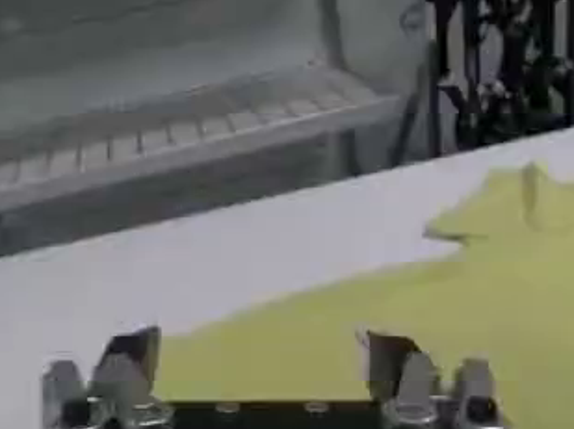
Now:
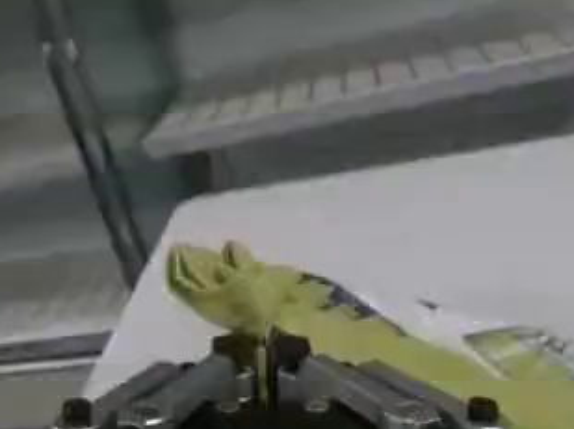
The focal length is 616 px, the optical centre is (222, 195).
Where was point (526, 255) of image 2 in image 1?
[227, 297]
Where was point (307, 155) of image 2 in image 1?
[83, 217]
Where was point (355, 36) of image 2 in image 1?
[122, 105]
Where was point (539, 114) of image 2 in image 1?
[285, 173]
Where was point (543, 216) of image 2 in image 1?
[244, 264]
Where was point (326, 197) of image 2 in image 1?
[72, 260]
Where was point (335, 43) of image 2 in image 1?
[103, 112]
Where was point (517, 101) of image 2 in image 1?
[266, 162]
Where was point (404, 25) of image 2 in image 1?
[165, 95]
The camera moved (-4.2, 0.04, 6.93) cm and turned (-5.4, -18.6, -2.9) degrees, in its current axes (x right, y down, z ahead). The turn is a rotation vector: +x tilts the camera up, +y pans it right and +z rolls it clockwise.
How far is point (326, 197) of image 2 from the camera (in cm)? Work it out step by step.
Match in image 1: (72, 260)
Lens distortion: small
Without the rotation = (72, 260) rotated by (5.4, 18.6, 2.9) degrees = (274, 198)
Disparity in x = 274 - 326 = -52 px
Pixels from centre = 274 - 222 = 52 px
Depth = (focal length · move right - pixels from centre · move ahead) / disparity = (616 · (-4.2) - 52 · 6.93) / (-52) = (-2587.2 - 360.36) / (-52) = -2947.56 / (-52) = 56.7 cm
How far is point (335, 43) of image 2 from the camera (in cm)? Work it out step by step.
Match in image 1: (103, 112)
Lens distortion: small
Without the rotation = (103, 112) rotated by (5.4, 18.6, 2.9) degrees = (311, 52)
Disparity in x = 311 - 335 = -24 px
Pixels from centre = 311 - 222 = 89 px
Depth = (focal length · move right - pixels from centre · move ahead) / disparity = (616 · (-4.2) - 89 · 6.93) / (-24) = (-2587.2 - 616.77) / (-24) = -3203.97 / (-24) = 133.5 cm
